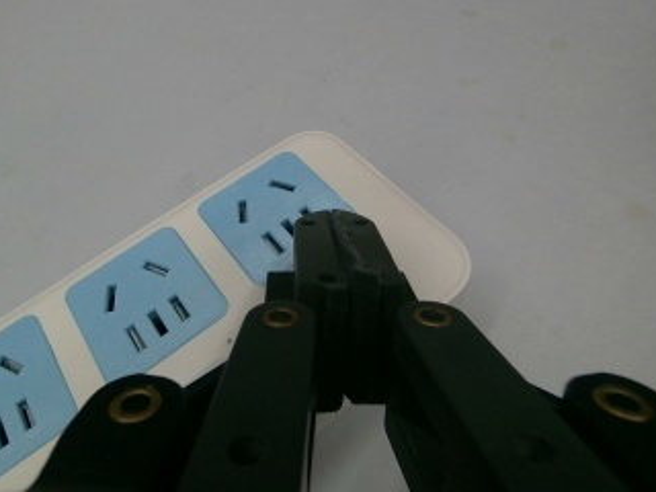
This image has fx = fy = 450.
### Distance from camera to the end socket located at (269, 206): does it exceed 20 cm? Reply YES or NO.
NO

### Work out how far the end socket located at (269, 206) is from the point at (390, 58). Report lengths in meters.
0.108 m

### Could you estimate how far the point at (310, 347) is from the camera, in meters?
0.067 m

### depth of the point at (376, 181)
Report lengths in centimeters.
12.9 cm

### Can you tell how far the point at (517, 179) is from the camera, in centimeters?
15.9 cm

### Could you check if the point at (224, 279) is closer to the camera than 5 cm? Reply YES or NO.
NO

